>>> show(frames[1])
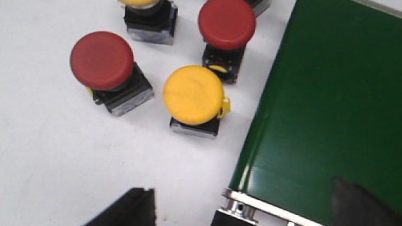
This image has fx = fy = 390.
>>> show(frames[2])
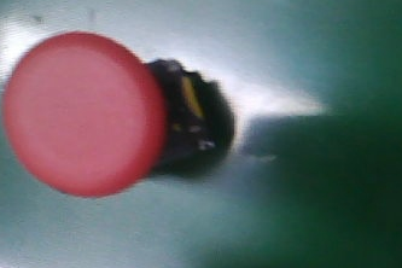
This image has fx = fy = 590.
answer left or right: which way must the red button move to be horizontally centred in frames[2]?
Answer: right
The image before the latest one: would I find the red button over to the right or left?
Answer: left
